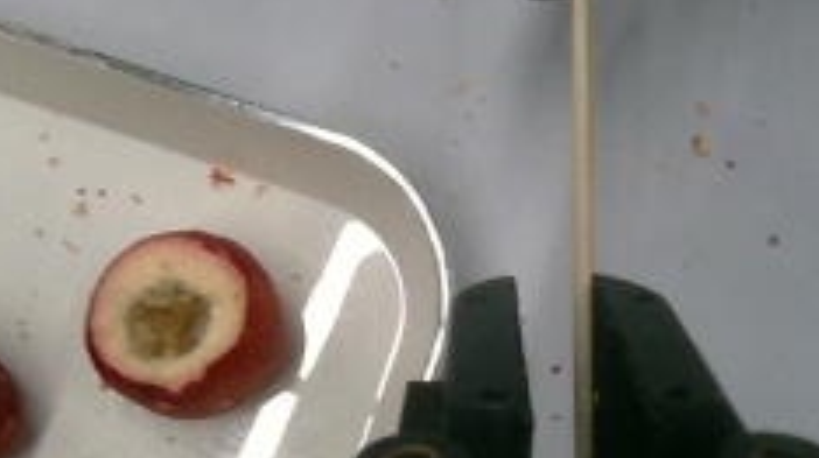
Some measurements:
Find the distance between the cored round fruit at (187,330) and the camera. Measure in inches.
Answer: 4.8 in
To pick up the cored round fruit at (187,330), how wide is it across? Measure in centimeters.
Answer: 3.0 cm
